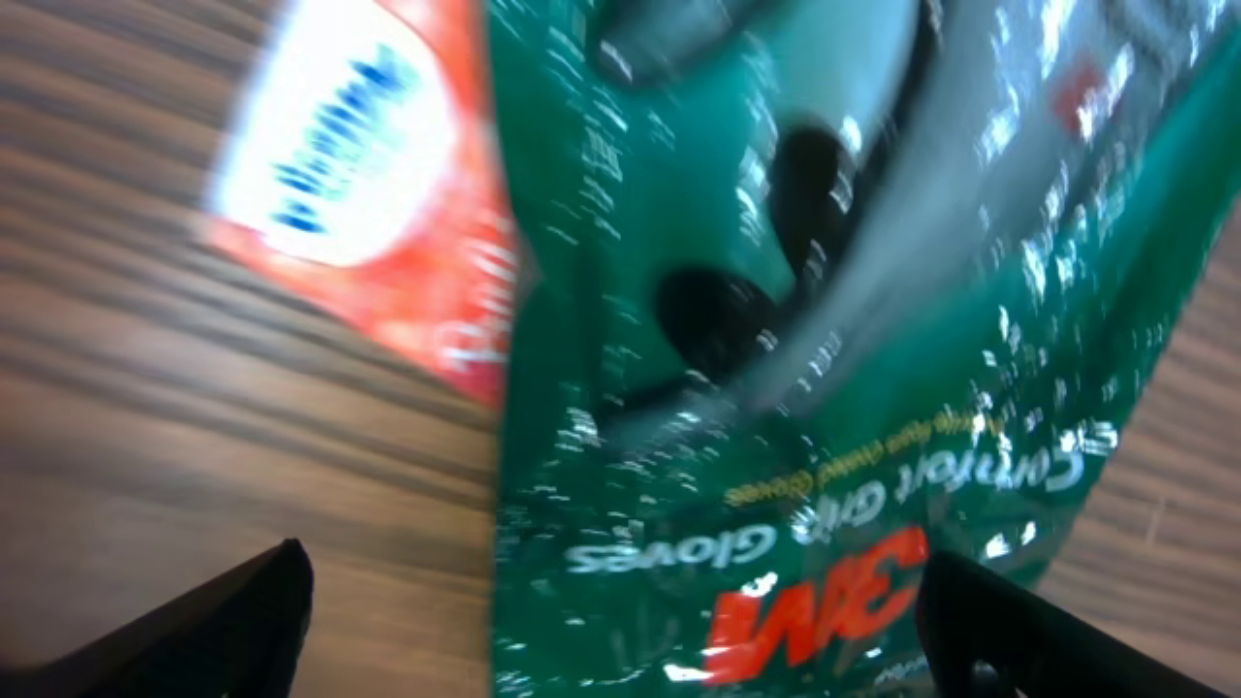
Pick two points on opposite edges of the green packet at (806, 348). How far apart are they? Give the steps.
Actual size ≈ 14.3 cm
Opposite edges: (512, 348), (1162, 348)
Size in pixels = 1162 - 512 = 650 px
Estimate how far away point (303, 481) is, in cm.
14.8
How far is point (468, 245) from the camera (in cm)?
12.2
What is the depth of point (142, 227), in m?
0.12
